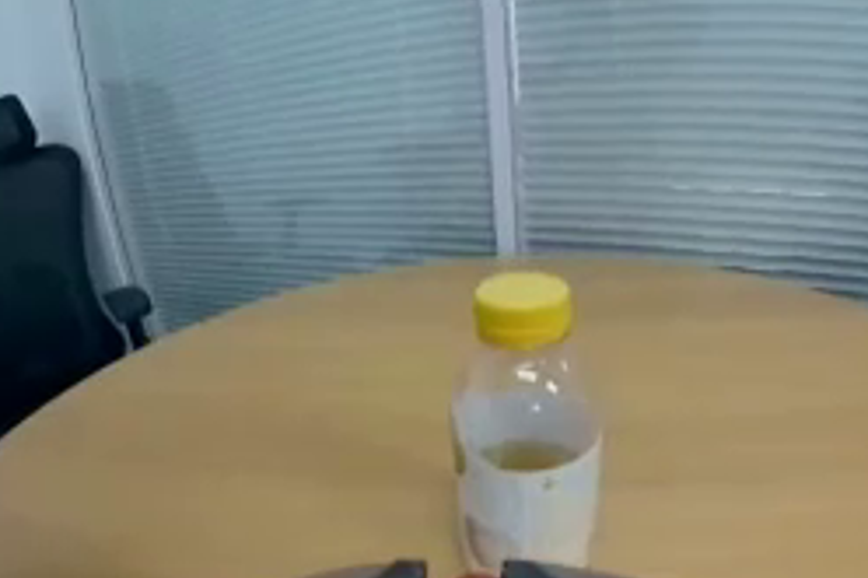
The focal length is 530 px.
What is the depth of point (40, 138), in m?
1.31
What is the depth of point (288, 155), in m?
1.00
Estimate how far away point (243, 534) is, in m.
0.33
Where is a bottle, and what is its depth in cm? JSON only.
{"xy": [526, 429], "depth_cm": 21.8}
